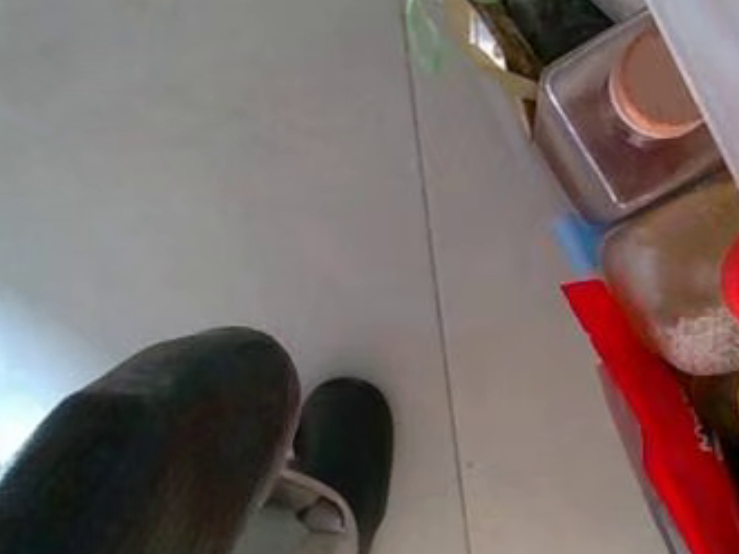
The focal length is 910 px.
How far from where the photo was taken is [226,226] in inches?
26.31

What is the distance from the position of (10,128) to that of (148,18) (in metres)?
0.127

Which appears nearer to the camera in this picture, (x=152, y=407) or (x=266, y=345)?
(x=152, y=407)

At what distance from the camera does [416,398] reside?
2.134 feet

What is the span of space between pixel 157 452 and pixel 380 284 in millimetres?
580

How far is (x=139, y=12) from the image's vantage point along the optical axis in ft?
2.209

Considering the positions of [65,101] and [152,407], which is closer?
[152,407]

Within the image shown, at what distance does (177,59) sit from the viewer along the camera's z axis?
67.0 cm

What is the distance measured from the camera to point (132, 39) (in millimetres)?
675

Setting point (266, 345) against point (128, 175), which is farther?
point (128, 175)

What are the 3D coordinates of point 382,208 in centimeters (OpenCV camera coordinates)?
(1.2, -4.9, 65.2)

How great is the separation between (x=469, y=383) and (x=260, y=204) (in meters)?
0.199

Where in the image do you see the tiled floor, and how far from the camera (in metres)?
[119,123], 0.677 metres

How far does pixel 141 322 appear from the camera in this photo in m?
0.677

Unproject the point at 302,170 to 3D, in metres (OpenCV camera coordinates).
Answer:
(-0.046, -0.076, 0.660)

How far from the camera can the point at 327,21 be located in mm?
654

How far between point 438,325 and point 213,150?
206 mm

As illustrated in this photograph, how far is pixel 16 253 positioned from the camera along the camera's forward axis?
2.254 ft
